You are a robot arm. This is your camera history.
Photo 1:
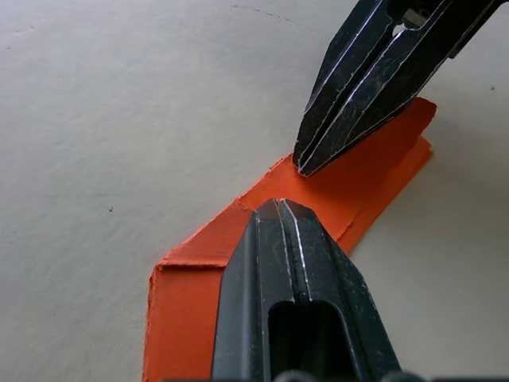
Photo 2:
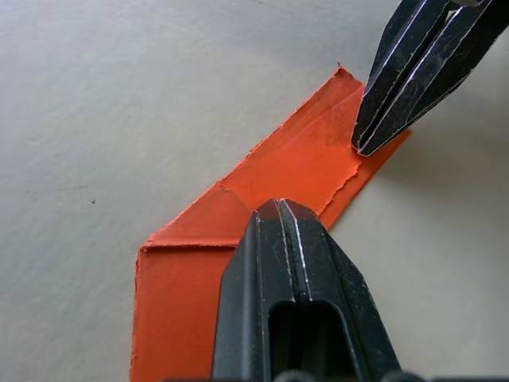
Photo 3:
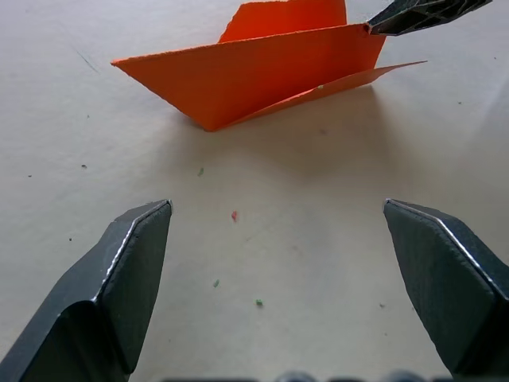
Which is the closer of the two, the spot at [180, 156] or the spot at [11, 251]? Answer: the spot at [11, 251]
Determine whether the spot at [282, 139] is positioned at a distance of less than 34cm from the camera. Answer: yes
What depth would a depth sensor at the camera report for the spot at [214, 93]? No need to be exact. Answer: 13cm
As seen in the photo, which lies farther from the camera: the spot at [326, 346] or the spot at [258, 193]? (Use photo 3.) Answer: the spot at [258, 193]
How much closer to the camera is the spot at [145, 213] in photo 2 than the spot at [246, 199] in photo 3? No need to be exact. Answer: 4cm
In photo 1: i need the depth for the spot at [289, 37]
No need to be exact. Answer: 15cm
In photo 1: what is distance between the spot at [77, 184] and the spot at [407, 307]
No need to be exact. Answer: 11cm
